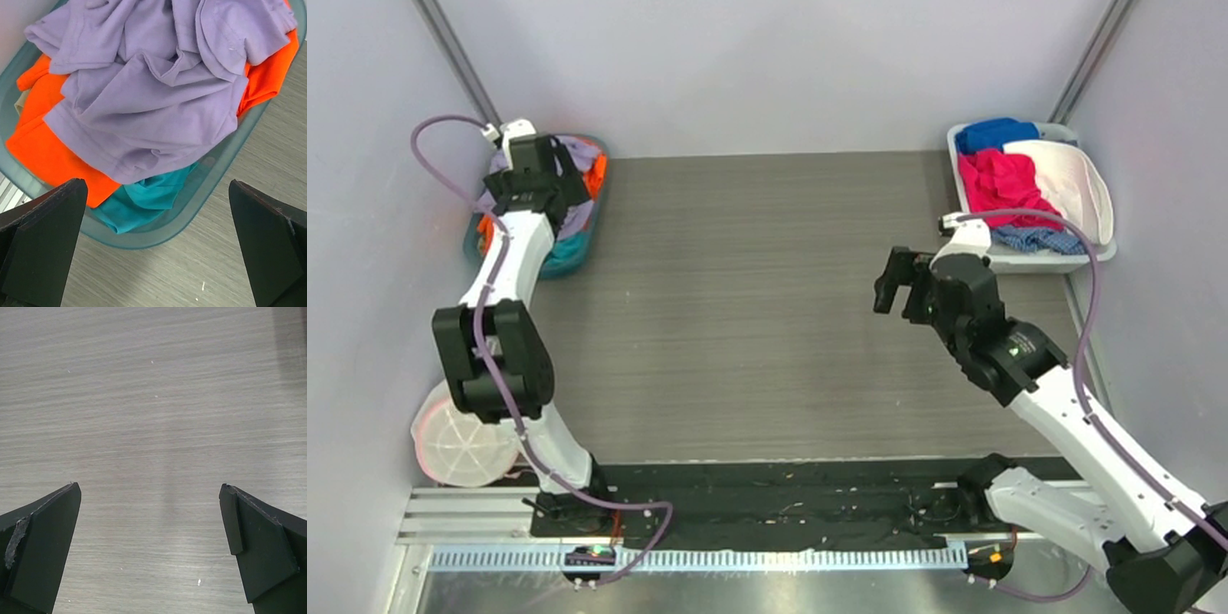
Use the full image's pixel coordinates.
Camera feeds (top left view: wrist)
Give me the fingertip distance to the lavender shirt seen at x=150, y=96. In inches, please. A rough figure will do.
3 inches
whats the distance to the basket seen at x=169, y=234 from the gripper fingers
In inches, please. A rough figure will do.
4 inches
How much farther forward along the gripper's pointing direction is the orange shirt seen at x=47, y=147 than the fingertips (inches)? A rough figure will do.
3 inches
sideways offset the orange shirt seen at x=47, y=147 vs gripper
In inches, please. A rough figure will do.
4 inches to the left
